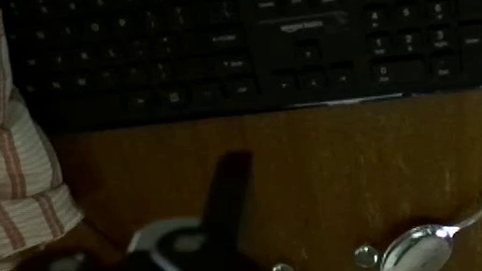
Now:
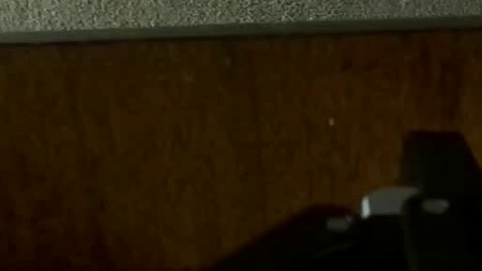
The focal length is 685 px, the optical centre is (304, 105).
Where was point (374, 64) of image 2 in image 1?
out of view
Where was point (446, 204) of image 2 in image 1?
on the gripper
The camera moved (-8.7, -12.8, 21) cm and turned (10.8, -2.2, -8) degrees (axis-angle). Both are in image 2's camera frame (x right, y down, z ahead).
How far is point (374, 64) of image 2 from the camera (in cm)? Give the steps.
Match in image 1: out of view, so can't triangulate
Estimated depth ≈ 20.0 cm
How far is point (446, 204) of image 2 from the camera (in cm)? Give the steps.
Match in image 1: it moves with the camera, so can't triangulate
Estimated depth ≈ 12.9 cm
